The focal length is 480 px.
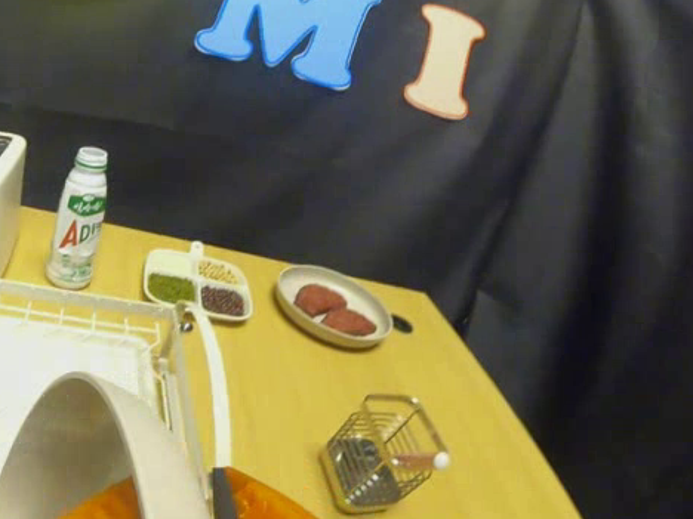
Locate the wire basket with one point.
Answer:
[382,453]

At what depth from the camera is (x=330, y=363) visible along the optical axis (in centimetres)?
62.3

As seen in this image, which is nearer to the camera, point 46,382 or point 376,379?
point 46,382

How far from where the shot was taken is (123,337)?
18.59 inches

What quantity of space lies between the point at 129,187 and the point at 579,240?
1021 millimetres

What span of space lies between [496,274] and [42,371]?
108.9cm

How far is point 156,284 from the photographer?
23.93 inches

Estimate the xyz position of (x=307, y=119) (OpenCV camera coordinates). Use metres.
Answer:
(-0.065, -0.321, 0.936)

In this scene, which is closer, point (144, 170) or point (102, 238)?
point (102, 238)

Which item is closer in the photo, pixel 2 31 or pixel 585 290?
pixel 2 31

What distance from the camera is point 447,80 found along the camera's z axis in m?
1.044

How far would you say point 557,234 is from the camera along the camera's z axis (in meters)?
1.144

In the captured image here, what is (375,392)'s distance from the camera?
0.601 metres

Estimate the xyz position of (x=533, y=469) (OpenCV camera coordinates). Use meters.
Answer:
(0.278, 0.308, 0.570)

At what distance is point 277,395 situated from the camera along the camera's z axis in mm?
516

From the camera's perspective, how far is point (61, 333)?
1.419 feet

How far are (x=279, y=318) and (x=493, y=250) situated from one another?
29.88 inches

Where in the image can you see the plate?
[52, 447]

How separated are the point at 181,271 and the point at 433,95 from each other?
2.405ft
